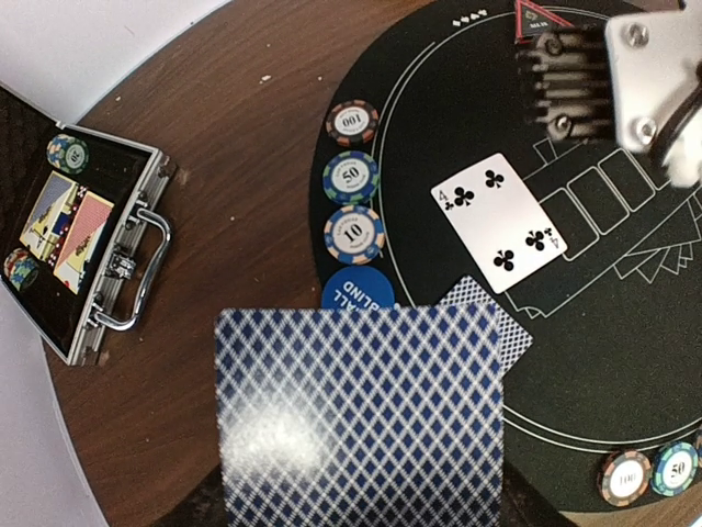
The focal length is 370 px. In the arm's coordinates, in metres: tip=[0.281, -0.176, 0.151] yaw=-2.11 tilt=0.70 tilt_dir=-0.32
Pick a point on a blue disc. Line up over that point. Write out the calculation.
Blue disc: pixel (357, 288)
Where the gripper would land: (364, 464)
Error right in the picture: about -0.028 m
Error up in the picture: about 0.079 m
Picture right, in the arm's axes = (cos(yaw), sin(yaw)) = (cos(-2.11), sin(-2.11)) = (-0.513, -0.858)
Picture up, in the arm's axes = (-sin(yaw), cos(yaw)) = (0.858, -0.513)
Move = error right * picture right + error up * picture up = -0.028 * (-0.513, -0.858) + 0.079 * (0.858, -0.513) = (0.082, -0.017) m
Target = tip + move = (0.281, -0.176) + (0.082, -0.017) = (0.363, -0.193) m
Length of the move = sqrt(0.082^2 + (-0.017)^2) = 0.084 m
Lined up before the move (within 0.02 m)? 0.084 >= 0.02, so no
